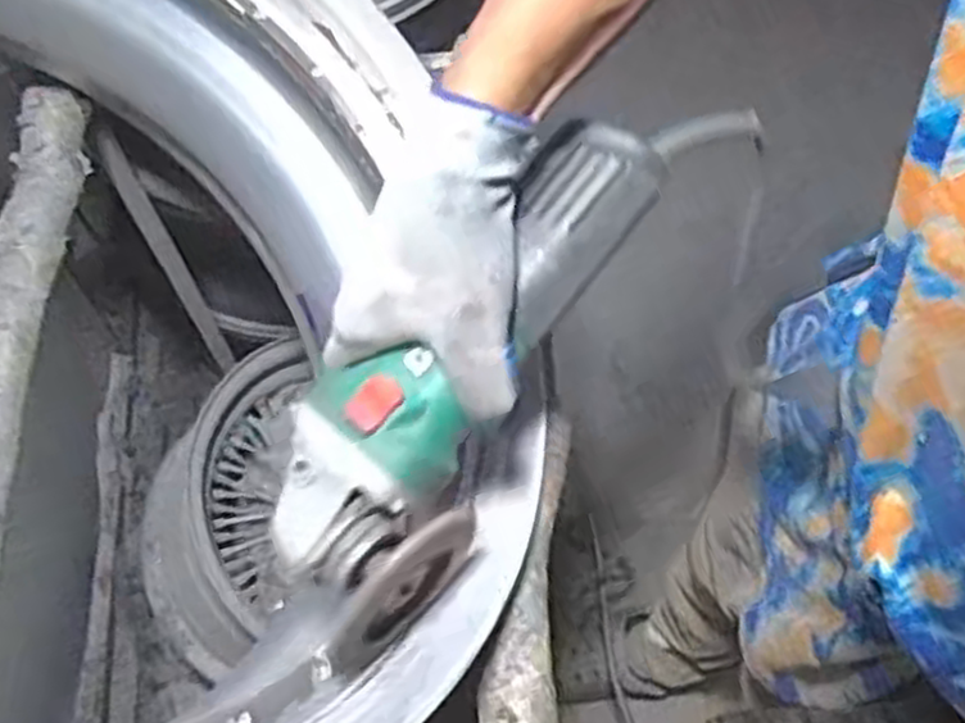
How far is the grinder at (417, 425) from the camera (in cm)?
45.6
